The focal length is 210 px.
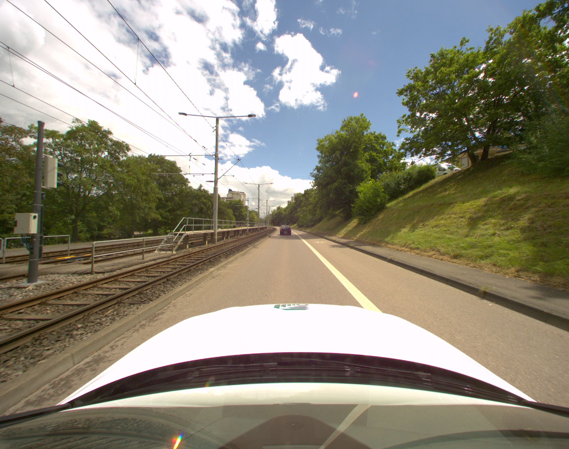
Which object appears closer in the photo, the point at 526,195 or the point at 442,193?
the point at 526,195

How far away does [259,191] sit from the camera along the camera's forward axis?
48.1 meters

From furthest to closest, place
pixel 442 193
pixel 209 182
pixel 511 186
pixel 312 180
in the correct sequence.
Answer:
1. pixel 312 180
2. pixel 209 182
3. pixel 442 193
4. pixel 511 186

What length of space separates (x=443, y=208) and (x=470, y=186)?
14.8ft

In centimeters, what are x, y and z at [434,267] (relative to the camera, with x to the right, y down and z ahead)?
(443, 133, 647)

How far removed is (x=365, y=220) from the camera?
68.5ft

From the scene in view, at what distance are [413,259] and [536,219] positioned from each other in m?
3.58

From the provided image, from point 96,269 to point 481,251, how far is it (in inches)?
484

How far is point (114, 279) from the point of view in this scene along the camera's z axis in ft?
19.9

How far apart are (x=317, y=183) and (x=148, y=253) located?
2277 centimetres

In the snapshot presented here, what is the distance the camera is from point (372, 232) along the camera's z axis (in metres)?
16.2

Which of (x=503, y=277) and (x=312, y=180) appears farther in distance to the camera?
(x=312, y=180)

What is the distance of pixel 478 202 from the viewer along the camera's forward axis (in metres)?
9.69

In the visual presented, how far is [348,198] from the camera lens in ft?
91.8

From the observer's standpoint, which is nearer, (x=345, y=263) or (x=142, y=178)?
(x=345, y=263)

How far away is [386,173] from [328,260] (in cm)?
2478

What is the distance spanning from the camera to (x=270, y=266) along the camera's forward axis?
311 inches

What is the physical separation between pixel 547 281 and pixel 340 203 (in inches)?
1076

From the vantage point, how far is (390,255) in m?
9.04

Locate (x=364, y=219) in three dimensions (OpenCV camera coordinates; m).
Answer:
(7.46, -0.37, 20.82)

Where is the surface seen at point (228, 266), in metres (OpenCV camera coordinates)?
(-2.25, 1.59, 7.98)

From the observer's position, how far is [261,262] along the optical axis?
29.0 ft

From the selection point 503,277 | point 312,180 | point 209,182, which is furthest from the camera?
point 312,180
